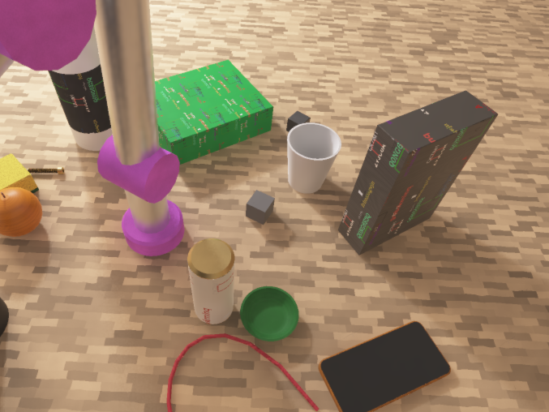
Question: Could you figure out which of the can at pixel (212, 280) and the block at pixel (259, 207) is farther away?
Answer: block

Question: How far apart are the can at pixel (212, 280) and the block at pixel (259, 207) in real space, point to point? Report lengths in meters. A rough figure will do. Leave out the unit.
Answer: 0.21

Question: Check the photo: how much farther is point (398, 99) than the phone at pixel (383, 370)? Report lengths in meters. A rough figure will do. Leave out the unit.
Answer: 0.37

